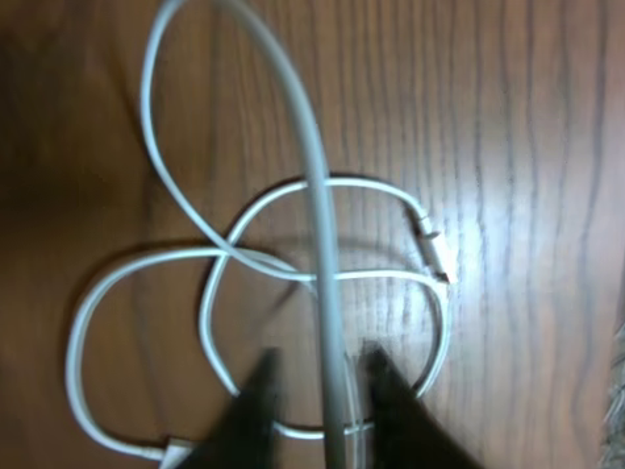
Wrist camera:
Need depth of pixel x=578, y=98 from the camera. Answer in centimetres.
Looks like 17.4 cm.

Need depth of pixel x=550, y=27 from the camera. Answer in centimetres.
Looks like 16.4 cm.

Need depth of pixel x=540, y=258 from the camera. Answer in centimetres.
Looks like 18.9 cm.

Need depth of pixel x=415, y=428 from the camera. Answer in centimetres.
Looks like 6.5 cm.

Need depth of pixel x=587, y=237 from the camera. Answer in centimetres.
Looks like 19.1 cm.

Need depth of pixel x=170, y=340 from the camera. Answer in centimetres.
Looks like 16.5 cm.

